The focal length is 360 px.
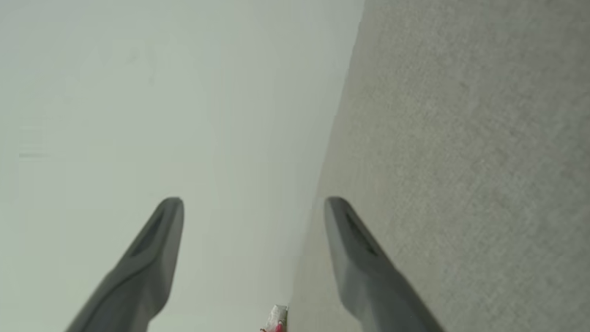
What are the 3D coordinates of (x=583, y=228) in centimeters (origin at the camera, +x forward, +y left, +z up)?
(13.4, -10.1, -2.2)

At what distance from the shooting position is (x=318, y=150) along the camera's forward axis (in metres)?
0.705

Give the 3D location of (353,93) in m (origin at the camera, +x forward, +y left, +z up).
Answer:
(0.364, -0.056, 0.071)

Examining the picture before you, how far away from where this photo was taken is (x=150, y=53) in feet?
1.854

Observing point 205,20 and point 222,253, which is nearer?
point 205,20

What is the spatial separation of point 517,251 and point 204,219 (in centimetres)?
68.1

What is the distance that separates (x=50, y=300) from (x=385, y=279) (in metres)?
1.083

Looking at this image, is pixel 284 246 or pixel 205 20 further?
pixel 284 246

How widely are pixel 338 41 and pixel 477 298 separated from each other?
19.55 inches

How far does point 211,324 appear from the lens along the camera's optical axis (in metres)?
0.992

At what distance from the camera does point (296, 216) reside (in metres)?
0.794

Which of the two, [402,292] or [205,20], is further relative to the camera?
[205,20]

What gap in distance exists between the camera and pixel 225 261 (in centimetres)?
85.1

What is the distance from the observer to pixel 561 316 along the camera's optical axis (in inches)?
5.45

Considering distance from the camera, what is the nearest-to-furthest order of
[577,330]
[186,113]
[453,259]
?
[577,330] < [453,259] < [186,113]

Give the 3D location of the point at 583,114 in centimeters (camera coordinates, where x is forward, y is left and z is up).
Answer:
(13.7, -10.2, 1.8)

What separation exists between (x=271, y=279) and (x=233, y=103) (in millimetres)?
491

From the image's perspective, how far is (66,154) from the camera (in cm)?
64.3

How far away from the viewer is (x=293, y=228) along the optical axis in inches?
32.03

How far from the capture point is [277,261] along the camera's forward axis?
870 millimetres

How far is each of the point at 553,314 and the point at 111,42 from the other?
61.6 cm

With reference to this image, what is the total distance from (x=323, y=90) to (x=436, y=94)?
429mm

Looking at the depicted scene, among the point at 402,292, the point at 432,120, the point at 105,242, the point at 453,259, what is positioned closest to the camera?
the point at 402,292
